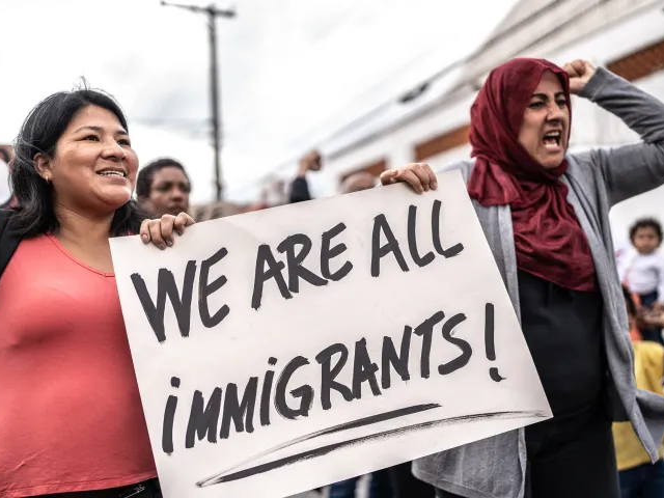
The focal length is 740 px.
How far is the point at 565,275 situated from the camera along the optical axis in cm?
203

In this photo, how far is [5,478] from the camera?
1.59 m

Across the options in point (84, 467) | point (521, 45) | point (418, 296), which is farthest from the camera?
point (521, 45)

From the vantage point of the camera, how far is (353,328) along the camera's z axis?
1.89 metres

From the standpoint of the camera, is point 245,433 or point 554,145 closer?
point 245,433

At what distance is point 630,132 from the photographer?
8.72m

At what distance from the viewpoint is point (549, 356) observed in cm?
203

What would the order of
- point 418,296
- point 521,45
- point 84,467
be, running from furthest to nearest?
1. point 521,45
2. point 418,296
3. point 84,467

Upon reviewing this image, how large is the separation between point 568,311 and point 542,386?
0.24 m

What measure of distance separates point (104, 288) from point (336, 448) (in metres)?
0.67

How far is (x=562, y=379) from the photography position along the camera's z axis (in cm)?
203

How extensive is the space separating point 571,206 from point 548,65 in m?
0.43

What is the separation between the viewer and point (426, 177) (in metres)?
2.03

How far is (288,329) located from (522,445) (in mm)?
700

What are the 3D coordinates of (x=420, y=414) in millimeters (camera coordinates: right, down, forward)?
(223, 417, 1864)

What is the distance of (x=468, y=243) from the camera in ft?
6.66

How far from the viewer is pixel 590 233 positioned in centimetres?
210

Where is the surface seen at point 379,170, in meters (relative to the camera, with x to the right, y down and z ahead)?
(1.10, -1.83, 17.26)

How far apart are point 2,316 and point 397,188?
1.05 metres

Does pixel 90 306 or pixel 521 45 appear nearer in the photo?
pixel 90 306

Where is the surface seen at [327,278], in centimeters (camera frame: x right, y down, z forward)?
(-1, 8, 192)

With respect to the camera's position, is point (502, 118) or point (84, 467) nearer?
point (84, 467)

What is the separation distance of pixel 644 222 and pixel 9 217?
6.80 metres
